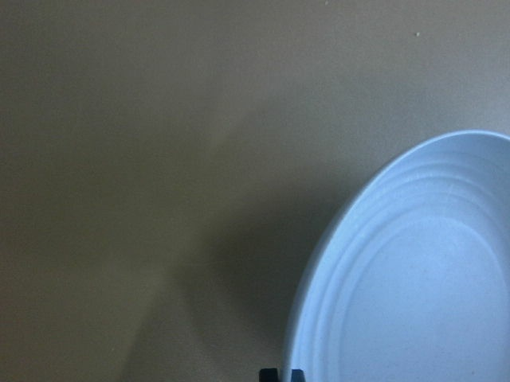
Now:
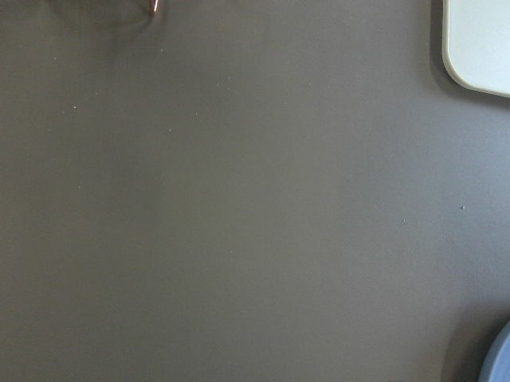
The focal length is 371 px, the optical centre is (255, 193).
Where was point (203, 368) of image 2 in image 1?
out of view
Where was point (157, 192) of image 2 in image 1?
out of view
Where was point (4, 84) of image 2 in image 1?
out of view
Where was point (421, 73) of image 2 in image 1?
out of view
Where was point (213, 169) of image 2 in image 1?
out of view
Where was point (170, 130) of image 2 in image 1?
out of view
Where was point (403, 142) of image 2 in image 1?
out of view
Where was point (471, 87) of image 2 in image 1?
out of view
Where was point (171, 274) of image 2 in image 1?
out of view
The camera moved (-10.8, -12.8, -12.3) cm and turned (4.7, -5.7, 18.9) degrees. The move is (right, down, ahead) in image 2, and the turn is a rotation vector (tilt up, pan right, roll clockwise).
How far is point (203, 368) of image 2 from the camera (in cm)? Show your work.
In image 1: out of view, so can't triangulate
Estimated depth ≈ 28.5 cm
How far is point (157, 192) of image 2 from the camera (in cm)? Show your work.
In image 1: out of view, so can't triangulate
Estimated depth ≈ 29.0 cm
